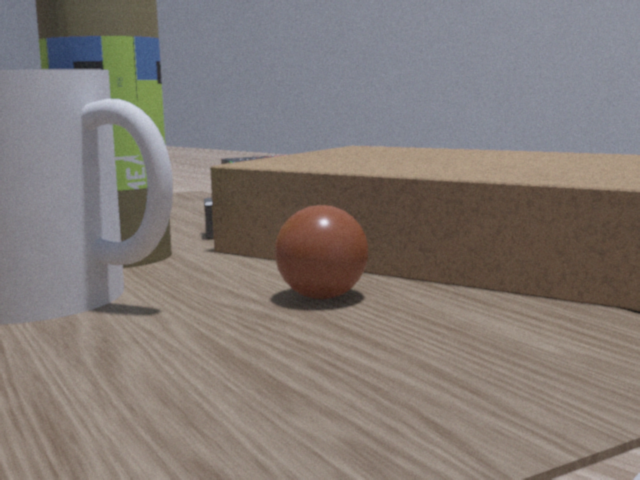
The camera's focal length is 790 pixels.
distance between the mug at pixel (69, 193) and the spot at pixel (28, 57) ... 462 cm.
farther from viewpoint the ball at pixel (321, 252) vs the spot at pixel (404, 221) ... The spot at pixel (404, 221).
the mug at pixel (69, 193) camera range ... 32 cm.
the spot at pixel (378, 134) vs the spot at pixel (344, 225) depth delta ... 307 cm.
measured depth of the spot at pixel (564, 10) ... 288 cm.
